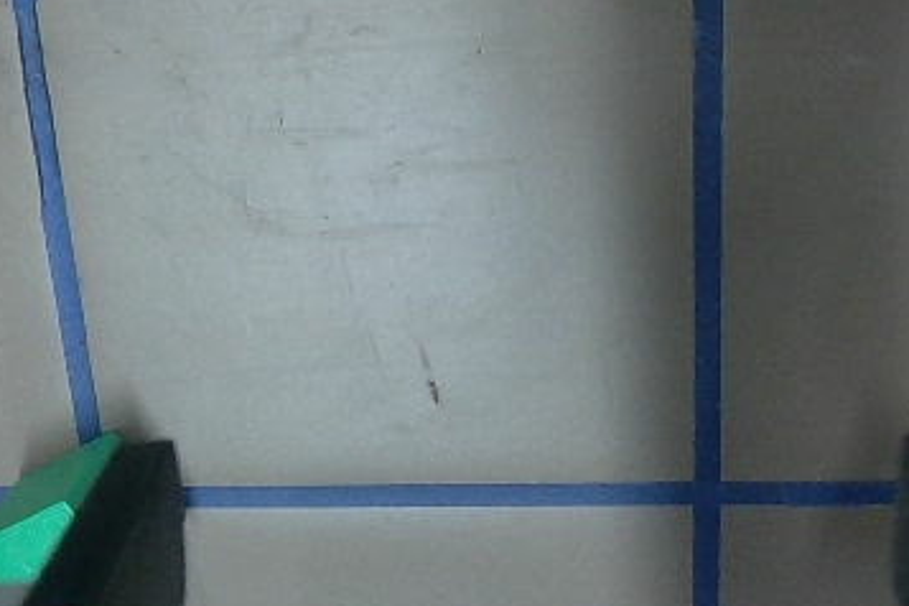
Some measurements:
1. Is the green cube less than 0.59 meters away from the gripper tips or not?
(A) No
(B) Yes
B
